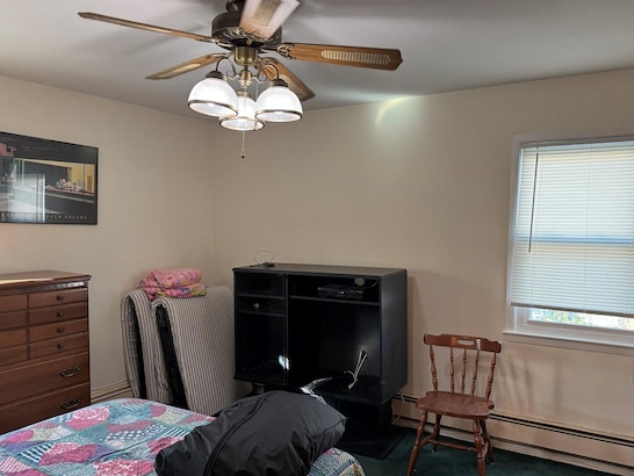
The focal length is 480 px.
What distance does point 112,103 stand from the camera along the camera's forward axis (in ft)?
11.6

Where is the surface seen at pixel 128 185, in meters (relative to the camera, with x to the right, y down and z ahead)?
(-1.44, -0.40, 3.65)

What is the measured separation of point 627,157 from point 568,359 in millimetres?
1251

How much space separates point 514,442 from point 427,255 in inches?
53.0

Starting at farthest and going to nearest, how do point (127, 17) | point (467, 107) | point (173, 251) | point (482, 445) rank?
point (173, 251)
point (467, 107)
point (482, 445)
point (127, 17)

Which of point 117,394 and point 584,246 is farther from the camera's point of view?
point 117,394

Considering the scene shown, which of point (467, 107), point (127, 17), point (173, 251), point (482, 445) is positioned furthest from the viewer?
point (173, 251)

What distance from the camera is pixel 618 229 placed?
2.84 m

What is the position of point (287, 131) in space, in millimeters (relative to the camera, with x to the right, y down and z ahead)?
(-245, -873, 3962)

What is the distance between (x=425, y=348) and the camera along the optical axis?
3435 mm

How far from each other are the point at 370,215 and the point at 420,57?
51.3 inches

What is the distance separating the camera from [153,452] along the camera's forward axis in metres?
1.74

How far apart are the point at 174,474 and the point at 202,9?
178 centimetres

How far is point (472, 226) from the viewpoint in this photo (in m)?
3.26

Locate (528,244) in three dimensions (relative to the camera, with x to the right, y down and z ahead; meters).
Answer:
(1.36, 0.04, 3.09)

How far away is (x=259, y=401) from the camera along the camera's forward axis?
5.82 feet

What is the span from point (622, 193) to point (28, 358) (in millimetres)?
3521

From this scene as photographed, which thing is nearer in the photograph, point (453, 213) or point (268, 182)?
point (453, 213)

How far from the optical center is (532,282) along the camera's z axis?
3.09 meters

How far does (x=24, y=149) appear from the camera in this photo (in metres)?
3.01

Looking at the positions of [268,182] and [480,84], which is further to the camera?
[268,182]

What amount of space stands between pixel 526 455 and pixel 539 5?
8.62ft

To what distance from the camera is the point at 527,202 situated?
10.2ft
